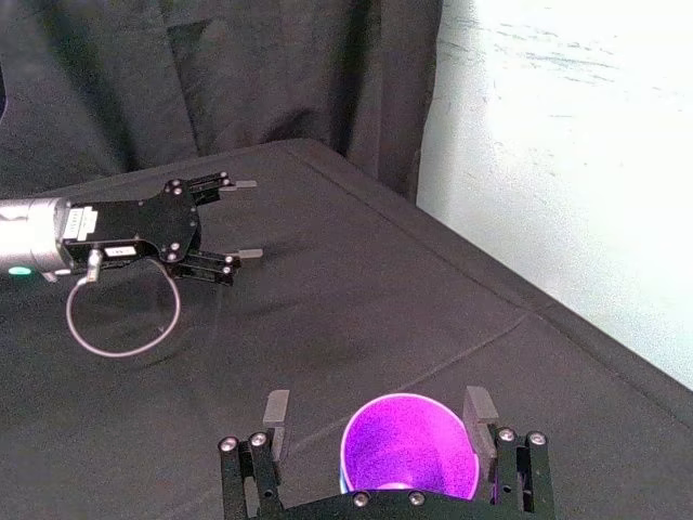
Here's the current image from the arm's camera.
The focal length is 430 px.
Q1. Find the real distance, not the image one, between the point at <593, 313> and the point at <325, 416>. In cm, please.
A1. It's about 56.9 cm.

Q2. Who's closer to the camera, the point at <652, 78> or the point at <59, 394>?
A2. That's the point at <59, 394>.

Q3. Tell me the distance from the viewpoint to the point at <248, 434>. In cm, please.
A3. Looks like 32.4 cm.

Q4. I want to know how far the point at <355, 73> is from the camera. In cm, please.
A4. About 78.0 cm.

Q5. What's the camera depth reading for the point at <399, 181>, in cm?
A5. Somewhere near 84.1 cm.

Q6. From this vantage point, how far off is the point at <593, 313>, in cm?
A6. The point at <593, 313> sits about 71.0 cm away.

